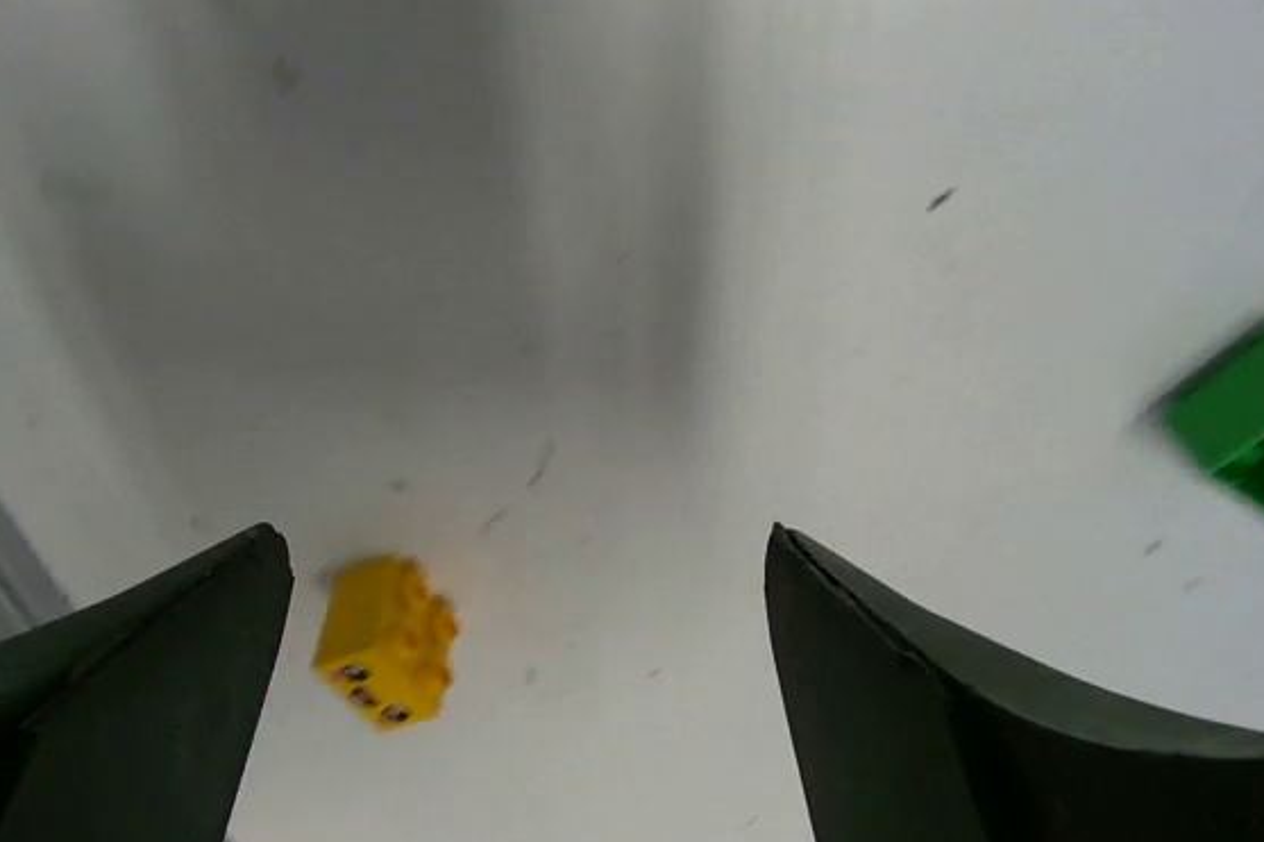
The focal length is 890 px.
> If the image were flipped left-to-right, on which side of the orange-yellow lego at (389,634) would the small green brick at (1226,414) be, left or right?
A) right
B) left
B
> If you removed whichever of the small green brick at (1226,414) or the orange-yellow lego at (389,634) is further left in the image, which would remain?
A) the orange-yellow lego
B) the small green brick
B
